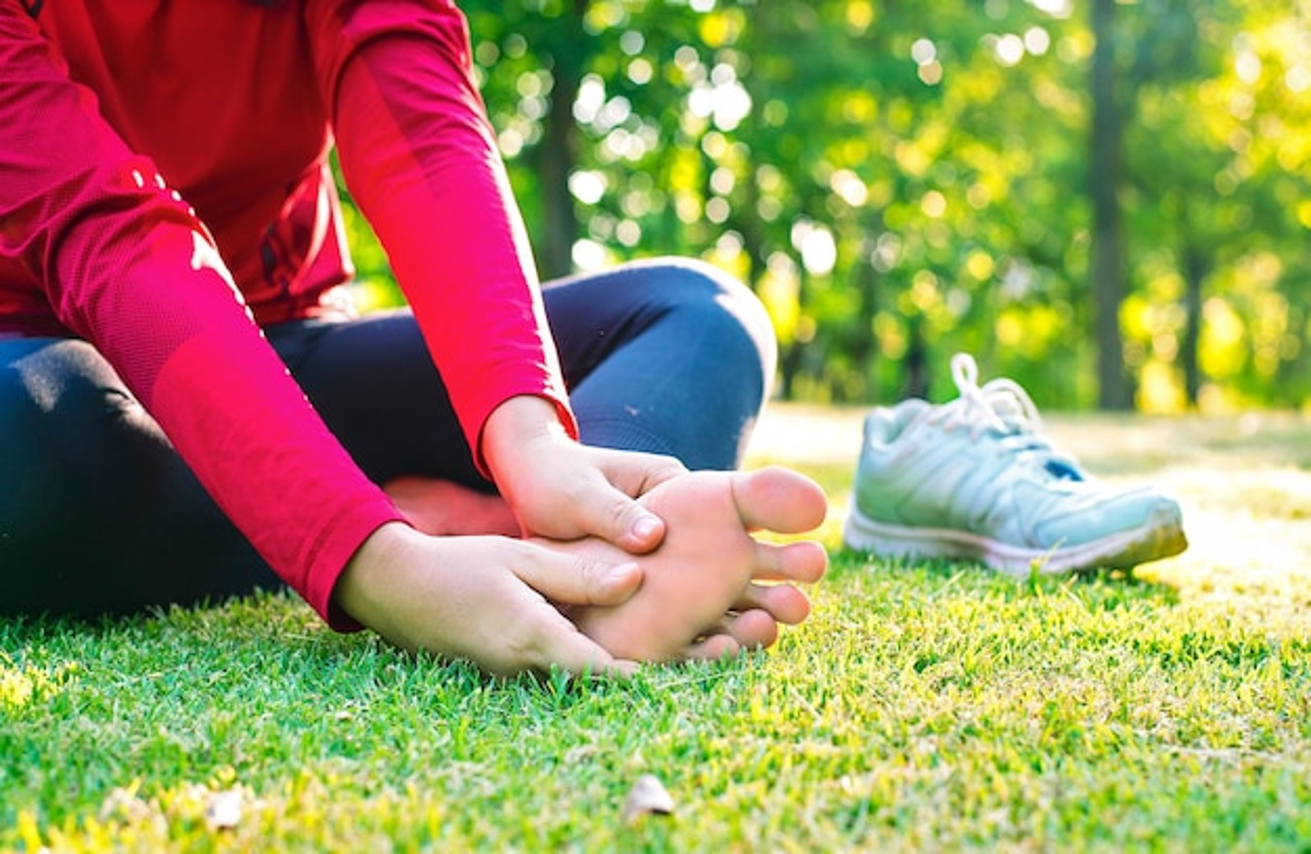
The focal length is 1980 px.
The length of the sneaker sole is about 24 cm.
